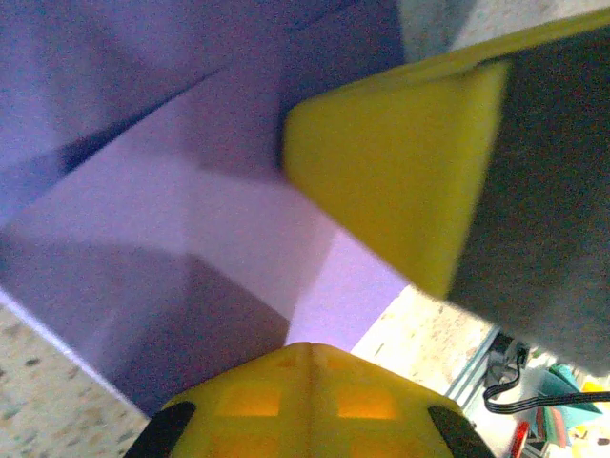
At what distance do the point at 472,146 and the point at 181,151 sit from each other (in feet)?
0.142

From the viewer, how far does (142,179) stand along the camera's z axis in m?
0.056

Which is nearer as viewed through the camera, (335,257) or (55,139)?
(55,139)

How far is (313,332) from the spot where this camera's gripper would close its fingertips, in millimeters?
11

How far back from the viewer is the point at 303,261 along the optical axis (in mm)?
90

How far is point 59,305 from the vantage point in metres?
0.054

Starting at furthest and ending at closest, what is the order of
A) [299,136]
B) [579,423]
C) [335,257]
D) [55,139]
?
[579,423] → [335,257] → [299,136] → [55,139]

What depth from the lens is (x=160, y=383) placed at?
0.071 meters

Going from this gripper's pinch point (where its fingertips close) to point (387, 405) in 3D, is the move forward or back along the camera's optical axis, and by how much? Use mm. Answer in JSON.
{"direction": "back", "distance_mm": 27}

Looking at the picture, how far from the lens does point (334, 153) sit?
0.063 m

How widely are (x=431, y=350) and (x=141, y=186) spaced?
0.529ft

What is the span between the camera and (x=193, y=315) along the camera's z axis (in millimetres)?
71

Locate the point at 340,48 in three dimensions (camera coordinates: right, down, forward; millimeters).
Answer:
(7, -37, 77)

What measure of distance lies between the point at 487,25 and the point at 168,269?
124mm

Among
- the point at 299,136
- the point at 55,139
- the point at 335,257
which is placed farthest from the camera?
the point at 335,257

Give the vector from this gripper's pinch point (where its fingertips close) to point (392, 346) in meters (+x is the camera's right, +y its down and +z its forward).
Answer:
(0.033, 0.012, 0.051)

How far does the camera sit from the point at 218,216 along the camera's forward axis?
0.068m

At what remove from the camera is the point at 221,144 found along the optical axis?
0.211 feet

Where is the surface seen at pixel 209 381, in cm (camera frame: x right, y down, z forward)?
(-1.9, 3.0, 7.2)

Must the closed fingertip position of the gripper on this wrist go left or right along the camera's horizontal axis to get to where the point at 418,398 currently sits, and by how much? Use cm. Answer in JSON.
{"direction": "right", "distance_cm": 1.9}

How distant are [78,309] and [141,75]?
0.036 metres

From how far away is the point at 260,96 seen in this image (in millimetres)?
67

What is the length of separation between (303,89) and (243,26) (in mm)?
17

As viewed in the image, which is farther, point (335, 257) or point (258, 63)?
point (335, 257)

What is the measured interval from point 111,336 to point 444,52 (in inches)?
4.33

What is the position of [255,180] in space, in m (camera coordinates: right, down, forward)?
(-0.009, -0.009, 0.072)

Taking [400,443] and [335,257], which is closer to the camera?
[400,443]
